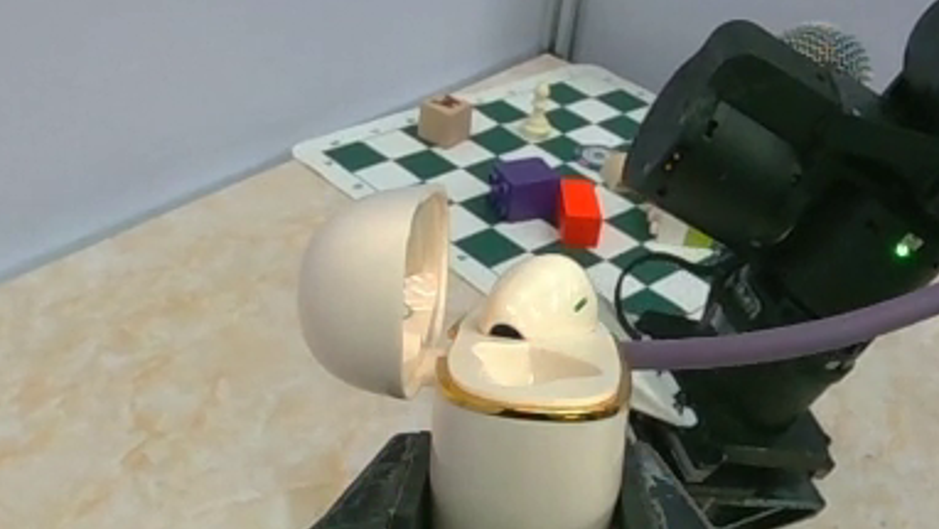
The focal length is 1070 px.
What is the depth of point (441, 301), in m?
0.123
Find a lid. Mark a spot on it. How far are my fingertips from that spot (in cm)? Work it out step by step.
Where the fingertips would meet: pixel (518, 470), depth: about 14.9 cm
Lid: pixel (374, 271), depth: about 11.2 cm
Ahead = object depth - fingertip depth = 11.2 - 14.9 = -3.7 cm
Right of the fingertips: about -1.5 cm
Down from the fingertips: about -2.6 cm
Total distance = sqrt(ahead^2 + right^2 + down^2) = sqrt((-3.7)^2 + (-1.5)^2 + (-2.6)^2) = 4.8 cm
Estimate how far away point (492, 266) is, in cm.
70.3
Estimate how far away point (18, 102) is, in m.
0.623
